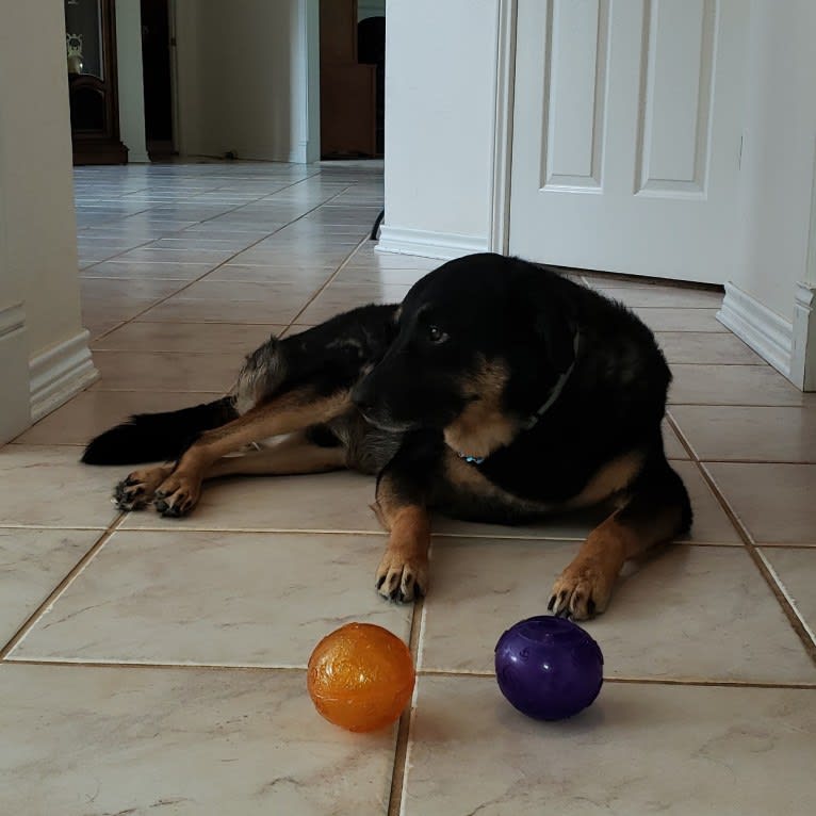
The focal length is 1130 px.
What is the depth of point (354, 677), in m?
1.167
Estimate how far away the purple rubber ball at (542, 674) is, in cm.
120.8
